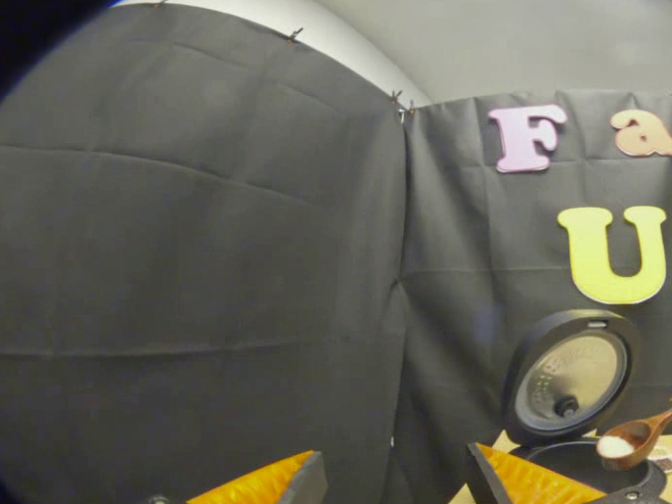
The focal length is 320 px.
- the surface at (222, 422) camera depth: 55.7 centimetres
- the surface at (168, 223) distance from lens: 57.9 centimetres
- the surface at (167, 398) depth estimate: 49.7 centimetres
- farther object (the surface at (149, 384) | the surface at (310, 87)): The surface at (310, 87)
